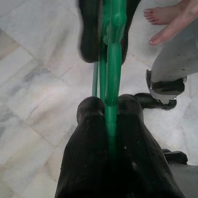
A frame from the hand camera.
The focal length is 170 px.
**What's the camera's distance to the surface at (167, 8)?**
0.839m

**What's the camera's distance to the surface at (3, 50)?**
0.882m

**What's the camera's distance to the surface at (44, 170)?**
0.735m

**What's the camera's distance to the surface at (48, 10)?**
0.908m

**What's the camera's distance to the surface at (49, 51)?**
0.851m

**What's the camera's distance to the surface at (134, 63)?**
0.794m

